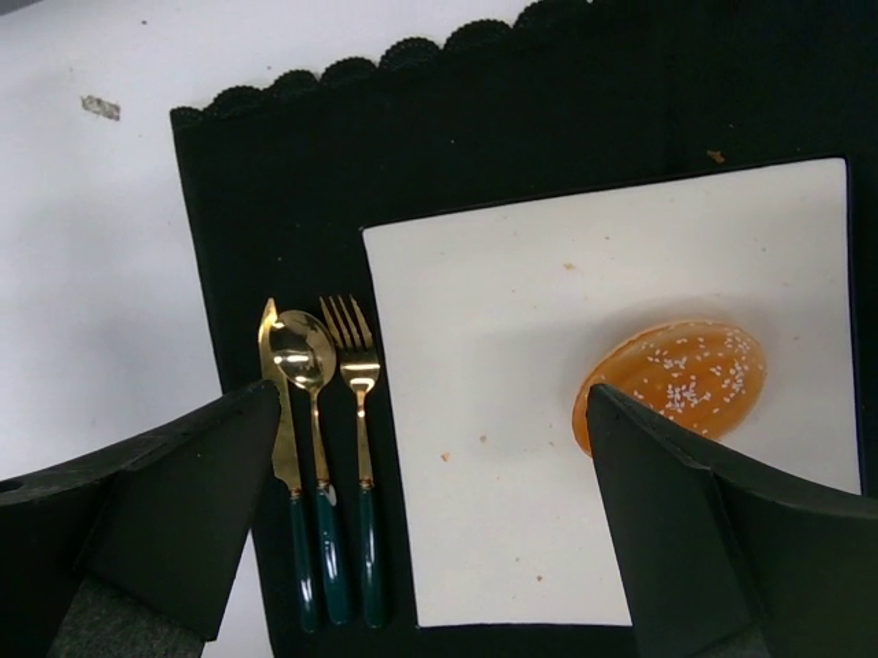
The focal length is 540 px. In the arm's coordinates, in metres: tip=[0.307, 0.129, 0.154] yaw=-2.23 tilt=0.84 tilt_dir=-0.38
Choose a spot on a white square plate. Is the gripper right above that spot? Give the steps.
White square plate: pixel (521, 453)
Going straight down, the gripper lands at: (512, 346)
Gap right in the image ≈ 0.005 m
Gap up in the image ≈ -0.054 m
Image right, in the arm's axes = (cos(yaw), sin(yaw)) = (cos(-2.23), sin(-2.23)) = (-0.612, -0.790)
Image up, in the arm's axes = (-sin(yaw), cos(yaw)) = (0.790, -0.612)
Move = gap right × image right + gap up × image up = 0.005 × (-0.612, -0.790) + (-0.054) × (0.790, -0.612) = (-0.046, 0.029) m
Target = tip + move = (0.307, 0.129) + (-0.046, 0.029) = (0.261, 0.158) m
Distance to move = √((-0.046)² + 0.029²) = 0.054 m
Lined up (within 0.02 m)? 0.054 ≥ 0.02, so no
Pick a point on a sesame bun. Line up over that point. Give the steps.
Sesame bun: pixel (674, 383)
Going straight down, the gripper lands at: (512, 346)
Gap right in the image ≈ 0.071 m
Gap up in the image ≈ -0.008 m
Image right, in the arm's axes = (cos(yaw), sin(yaw)) = (cos(-2.23), sin(-2.23)) = (-0.612, -0.790)
Image up, in the arm's axes = (-sin(yaw), cos(yaw)) = (0.790, -0.612)
Move = gap right × image right + gap up × image up = 0.071 × (-0.612, -0.790) + (-0.008) × (0.790, -0.612) = (-0.050, -0.051) m
Target = tip + move = (0.307, 0.129) + (-0.050, -0.051) = (0.257, 0.078) m
Distance to move = √((-0.050)² + (-0.051)²) = 0.071 m
Lined up already (within 0.02 m)? 0.071 ≥ 0.02, so no
